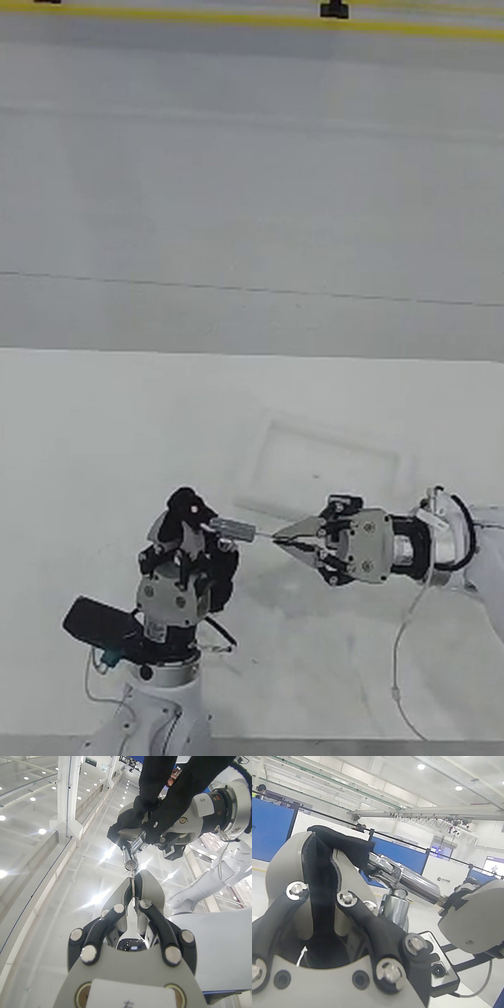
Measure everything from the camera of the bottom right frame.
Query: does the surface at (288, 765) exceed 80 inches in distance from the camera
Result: Yes
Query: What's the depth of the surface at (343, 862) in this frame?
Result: That's 4.7 inches.
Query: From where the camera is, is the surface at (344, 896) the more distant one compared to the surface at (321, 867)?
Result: No
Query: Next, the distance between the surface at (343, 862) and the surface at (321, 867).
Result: 0.6 inches
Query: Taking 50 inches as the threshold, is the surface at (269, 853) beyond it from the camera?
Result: Yes
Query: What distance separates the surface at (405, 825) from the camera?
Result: 243.8 inches, roughly.
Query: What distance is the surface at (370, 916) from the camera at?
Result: Approximately 3.5 inches.
